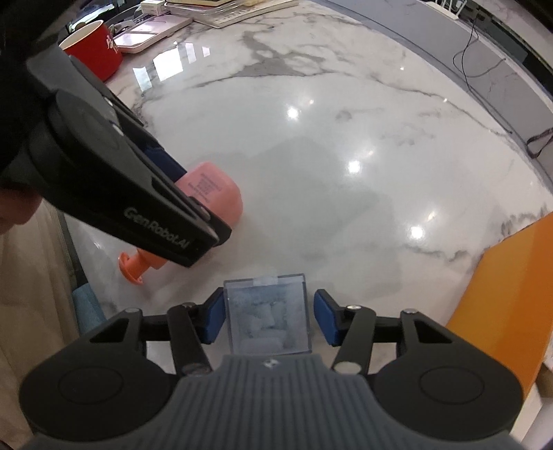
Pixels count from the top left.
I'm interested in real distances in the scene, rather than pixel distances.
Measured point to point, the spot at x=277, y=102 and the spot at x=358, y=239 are 16.7 centimetres apart.
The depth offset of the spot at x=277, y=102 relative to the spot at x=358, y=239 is 5.3 centimetres.
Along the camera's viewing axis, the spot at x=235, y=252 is 19.5 centimetres out.
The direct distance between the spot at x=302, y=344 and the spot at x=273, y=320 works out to 1.9 centimetres.
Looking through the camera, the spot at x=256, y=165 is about 22.2 centimetres away.
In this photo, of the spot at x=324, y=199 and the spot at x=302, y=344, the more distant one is the spot at x=324, y=199.
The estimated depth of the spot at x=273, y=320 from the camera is 12.0 centimetres.
